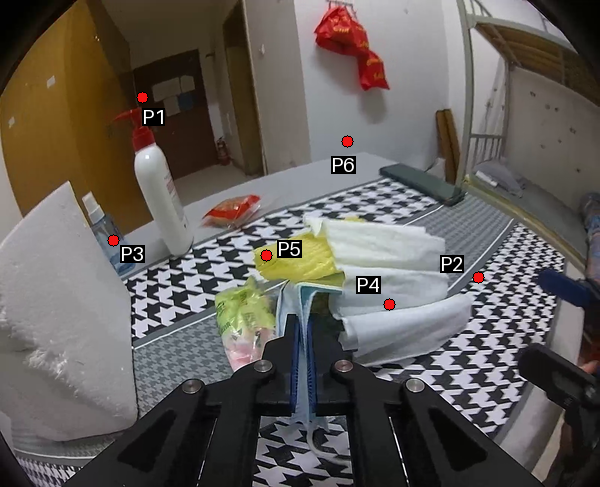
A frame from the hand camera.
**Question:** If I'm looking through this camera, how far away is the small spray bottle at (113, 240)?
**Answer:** Looks like 0.243 m.

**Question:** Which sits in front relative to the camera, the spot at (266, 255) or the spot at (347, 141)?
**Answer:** The spot at (266, 255) is nearer.

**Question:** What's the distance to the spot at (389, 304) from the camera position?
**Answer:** Roughly 0.131 m from the viewpoint.

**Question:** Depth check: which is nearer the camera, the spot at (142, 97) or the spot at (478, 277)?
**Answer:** The spot at (478, 277).

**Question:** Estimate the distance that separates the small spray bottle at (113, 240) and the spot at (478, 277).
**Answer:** Around 0.461 m, point to point.

